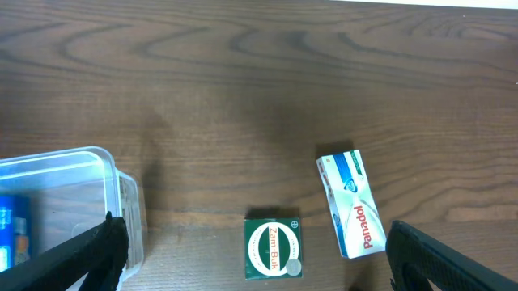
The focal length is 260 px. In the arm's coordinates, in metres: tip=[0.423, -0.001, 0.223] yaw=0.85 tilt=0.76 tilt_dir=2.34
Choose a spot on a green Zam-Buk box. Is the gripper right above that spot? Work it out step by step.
Green Zam-Buk box: pixel (272, 234)
Where the gripper would land: (242, 235)
Gap right in the picture: about 0.033 m
Gap up in the picture: about 0.001 m
Picture right, in the arm's axes = (cos(yaw), sin(yaw)) = (cos(0.85), sin(0.85)) = (0.660, 0.751)
Picture up, in the arm's axes = (-sin(yaw), cos(yaw)) = (-0.751, 0.660)
Move = gap right * picture right + gap up * picture up = 0.033 * (0.660, 0.751) + 0.001 * (-0.751, 0.660) = (0.021, 0.025) m
Target = tip + move = (0.423, -0.001) + (0.021, 0.025) = (0.444, 0.024) m
Length of the move = sqrt(0.021^2 + 0.025^2) = 0.033 m
Lined up (within 0.02 m)? 0.033 >= 0.02, so no
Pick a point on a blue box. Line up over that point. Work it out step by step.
Blue box: pixel (14, 204)
Where the gripper would land: (242, 235)
Gap right in the picture: about -0.238 m
Gap up in the picture: about 0.027 m
Picture right, in the arm's axes = (cos(yaw), sin(yaw)) = (cos(0.85), sin(0.85)) = (0.660, 0.751)
Picture up, in the arm's axes = (-sin(yaw), cos(yaw)) = (-0.751, 0.660)
Move = gap right * picture right + gap up * picture up = -0.238 * (0.660, 0.751) + 0.027 * (-0.751, 0.660) = (-0.177, -0.161) m
Target = tip + move = (0.423, -0.001) + (-0.177, -0.161) = (0.246, -0.162) m
Length of the move = sqrt((-0.177)^2 + (-0.161)^2) = 0.239 m
Already lined up (within 0.02 m)? 0.239 >= 0.02, so no
